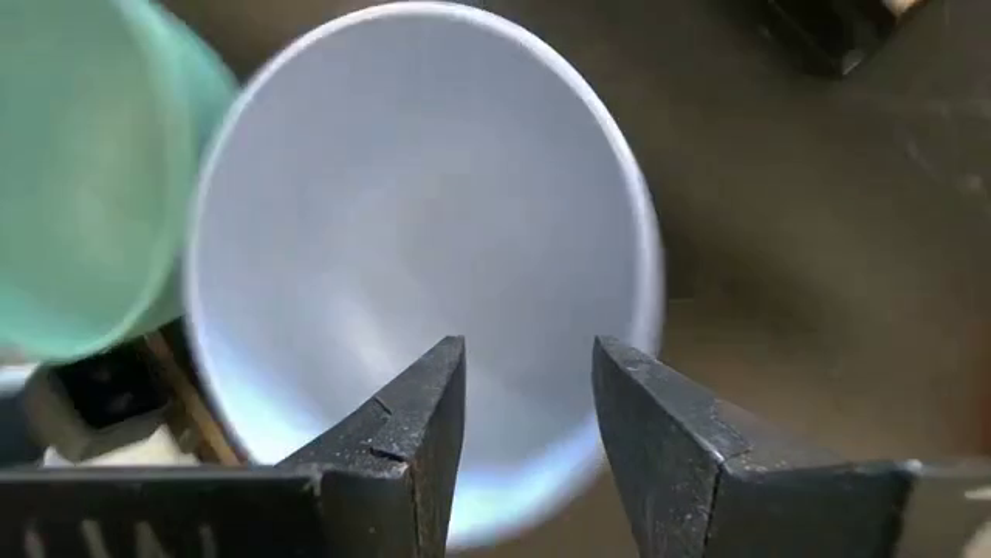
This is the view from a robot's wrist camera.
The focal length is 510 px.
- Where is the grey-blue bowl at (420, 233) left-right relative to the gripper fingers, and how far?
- 4.0 centimeters to the left
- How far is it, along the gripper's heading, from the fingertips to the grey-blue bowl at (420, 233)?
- ~10.1 centimeters
